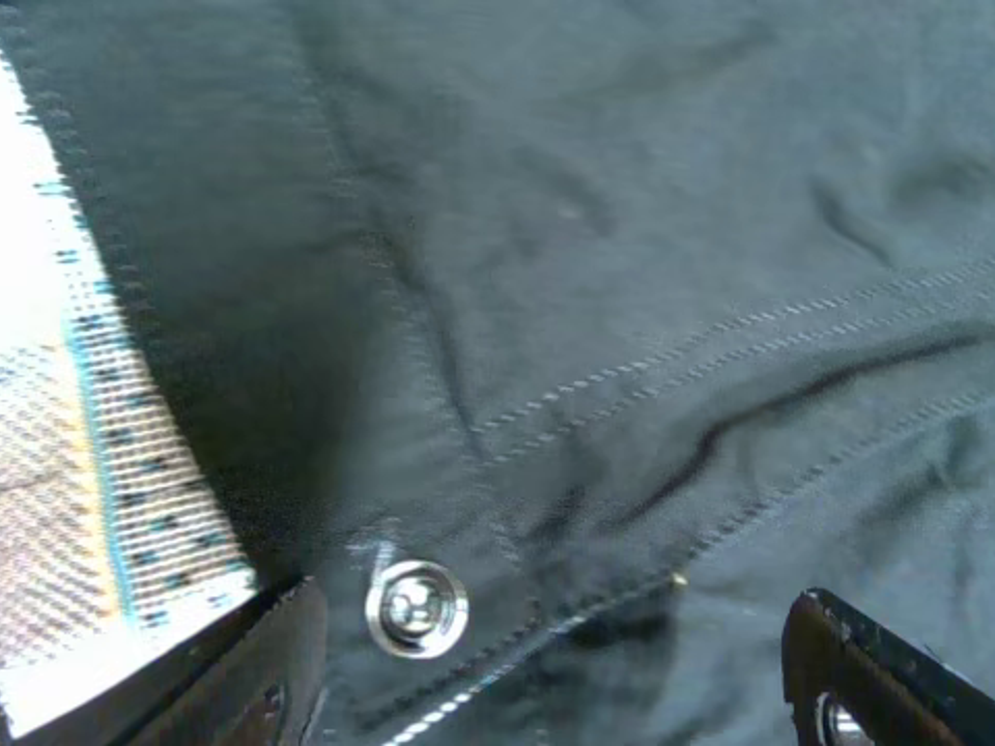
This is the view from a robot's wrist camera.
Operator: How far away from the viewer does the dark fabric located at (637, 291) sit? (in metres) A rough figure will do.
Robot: I'd estimate 0.14 m.
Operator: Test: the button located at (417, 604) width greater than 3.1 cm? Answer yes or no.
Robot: no
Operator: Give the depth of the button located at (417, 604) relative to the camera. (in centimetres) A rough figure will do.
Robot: It's about 13 cm away.
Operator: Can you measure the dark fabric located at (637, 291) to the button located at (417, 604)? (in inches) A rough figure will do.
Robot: 3 in or so.
